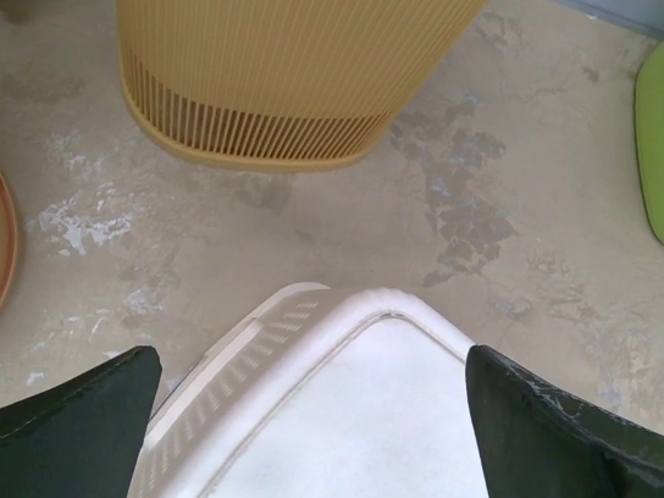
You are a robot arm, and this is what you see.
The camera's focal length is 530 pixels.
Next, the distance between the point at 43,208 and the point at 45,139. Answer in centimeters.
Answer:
roughly 6 cm
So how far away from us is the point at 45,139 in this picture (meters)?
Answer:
roughly 0.43 m
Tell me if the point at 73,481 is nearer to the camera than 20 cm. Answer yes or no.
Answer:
yes
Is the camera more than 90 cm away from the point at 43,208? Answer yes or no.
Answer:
no
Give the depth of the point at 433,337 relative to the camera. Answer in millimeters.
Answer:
roughly 282 mm
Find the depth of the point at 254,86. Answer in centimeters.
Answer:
roughly 33 cm
